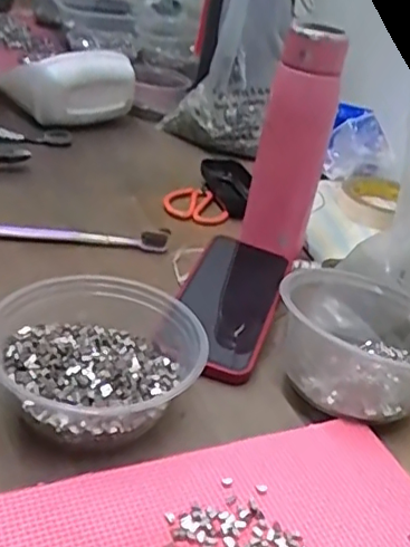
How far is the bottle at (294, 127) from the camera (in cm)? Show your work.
Opposite edges: (320, 23), (267, 250)
Real size ≈ 21.6 cm
Size in the image = √((320 − 267)² + (250 − 23)²) = 233 px
Focal length ≈ 660 px
Distance = focal length × real size ÷ size in the image = 660 × 21.6 ÷ 233 = 61.2 cm
